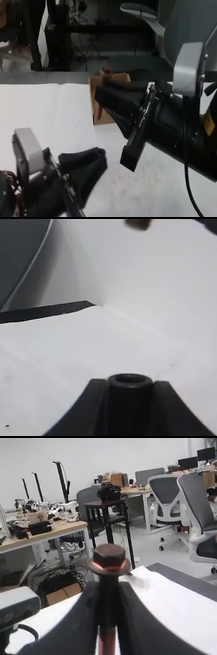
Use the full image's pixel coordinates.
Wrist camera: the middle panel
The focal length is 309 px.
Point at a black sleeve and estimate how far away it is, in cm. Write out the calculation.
Location: (126, 428)
Edge pixels: (106, 423), (151, 425)
Size in the image = sqrt((151 - 106)^2 + (425 - 423)^2) = 45 px
True size: about 1.6 cm
Depth = focal length * true size / size in the image = 309 * 1.6 / 45 = 11.0 cm
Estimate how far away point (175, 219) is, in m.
0.74
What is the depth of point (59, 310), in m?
0.77
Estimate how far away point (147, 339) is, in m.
0.74
